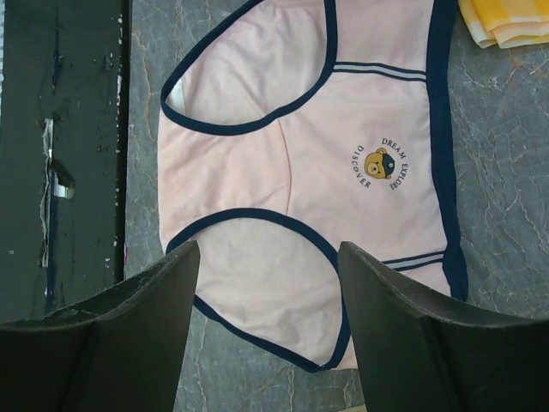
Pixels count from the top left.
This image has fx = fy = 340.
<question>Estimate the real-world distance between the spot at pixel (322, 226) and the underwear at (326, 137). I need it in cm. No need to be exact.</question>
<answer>7 centimeters.</answer>
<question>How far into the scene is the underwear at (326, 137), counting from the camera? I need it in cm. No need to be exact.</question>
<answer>25 centimeters.</answer>
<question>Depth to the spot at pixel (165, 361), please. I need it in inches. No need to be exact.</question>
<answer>4 inches.</answer>
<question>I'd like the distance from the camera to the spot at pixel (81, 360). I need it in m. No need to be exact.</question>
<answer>0.06 meters.</answer>
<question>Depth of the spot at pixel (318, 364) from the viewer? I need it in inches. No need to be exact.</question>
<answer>9 inches.</answer>
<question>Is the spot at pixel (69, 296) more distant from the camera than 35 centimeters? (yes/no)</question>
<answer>No.</answer>
